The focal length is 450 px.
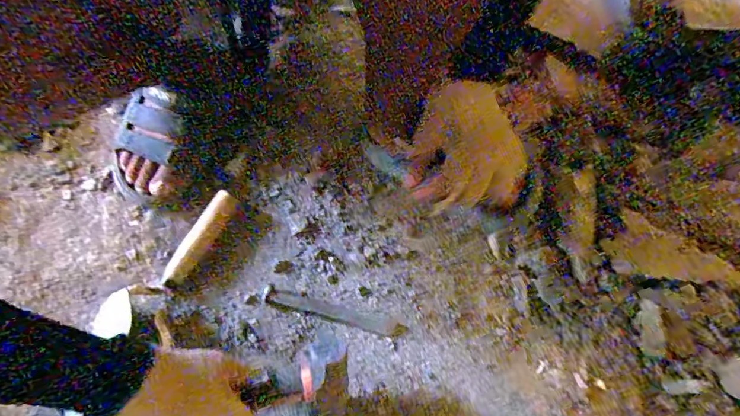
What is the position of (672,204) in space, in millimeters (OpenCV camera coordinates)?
(400, -4, 589)

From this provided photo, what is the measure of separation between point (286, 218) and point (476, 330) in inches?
11.31

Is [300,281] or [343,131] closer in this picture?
[300,281]

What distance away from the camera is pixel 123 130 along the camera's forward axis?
0.577 metres

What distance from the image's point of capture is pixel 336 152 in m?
0.633

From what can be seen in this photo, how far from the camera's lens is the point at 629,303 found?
546 mm

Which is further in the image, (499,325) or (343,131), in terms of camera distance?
(343,131)

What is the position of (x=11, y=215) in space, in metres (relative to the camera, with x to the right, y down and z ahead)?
(-0.461, 0.010, 0.572)

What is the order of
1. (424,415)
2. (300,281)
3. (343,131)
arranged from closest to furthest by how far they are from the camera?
1. (424,415)
2. (300,281)
3. (343,131)

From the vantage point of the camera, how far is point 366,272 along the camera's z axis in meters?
0.581

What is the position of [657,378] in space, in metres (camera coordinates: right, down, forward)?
(0.344, 0.204, 0.533)

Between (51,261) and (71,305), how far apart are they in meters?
0.069

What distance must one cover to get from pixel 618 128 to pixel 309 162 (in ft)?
1.428

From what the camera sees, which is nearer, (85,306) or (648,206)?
(85,306)

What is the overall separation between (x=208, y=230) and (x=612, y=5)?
636 millimetres

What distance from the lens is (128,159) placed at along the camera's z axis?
0.569 metres

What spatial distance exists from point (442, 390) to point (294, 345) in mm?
186

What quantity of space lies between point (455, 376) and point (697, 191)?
1.318 ft

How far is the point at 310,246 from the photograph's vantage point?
0.589 metres

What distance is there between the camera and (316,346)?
54.1 cm

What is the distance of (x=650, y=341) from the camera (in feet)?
1.759

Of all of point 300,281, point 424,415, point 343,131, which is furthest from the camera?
point 343,131

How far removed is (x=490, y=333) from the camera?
56.1 cm
